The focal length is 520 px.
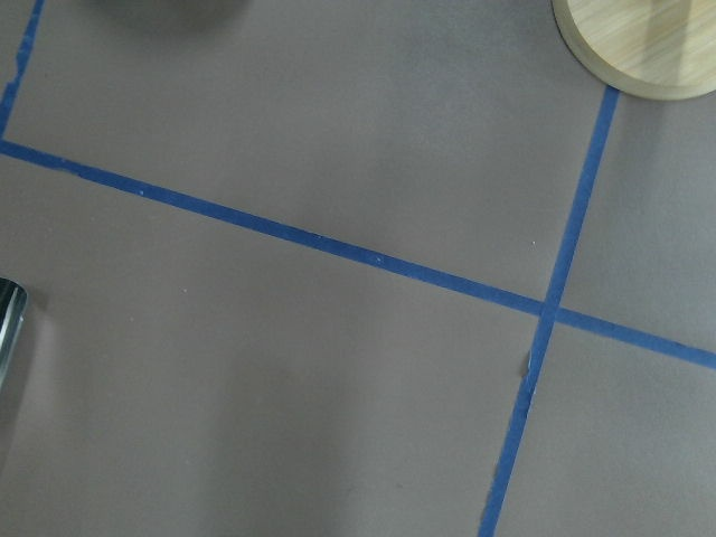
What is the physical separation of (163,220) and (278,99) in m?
0.115

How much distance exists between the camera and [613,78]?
347mm

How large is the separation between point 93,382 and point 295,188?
0.190m

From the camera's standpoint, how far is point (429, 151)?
0.353 metres

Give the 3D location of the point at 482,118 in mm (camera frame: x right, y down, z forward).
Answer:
(84, -102, 353)

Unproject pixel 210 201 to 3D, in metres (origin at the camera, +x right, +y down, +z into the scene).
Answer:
(-0.102, -0.044, 0.355)

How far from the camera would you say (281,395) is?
0.347m

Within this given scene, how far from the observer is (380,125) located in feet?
1.163

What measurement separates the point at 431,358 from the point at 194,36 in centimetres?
27.7

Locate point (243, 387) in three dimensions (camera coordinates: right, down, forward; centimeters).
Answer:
(-7.8, 8.1, 34.8)

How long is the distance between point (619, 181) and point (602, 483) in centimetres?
20.1

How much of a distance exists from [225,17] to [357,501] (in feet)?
1.126

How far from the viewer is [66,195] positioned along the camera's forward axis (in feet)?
1.173

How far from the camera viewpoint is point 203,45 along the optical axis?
361mm

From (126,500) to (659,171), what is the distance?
421 millimetres

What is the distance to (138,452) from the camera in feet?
1.139

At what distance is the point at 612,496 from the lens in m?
0.338

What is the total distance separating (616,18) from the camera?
0.344m
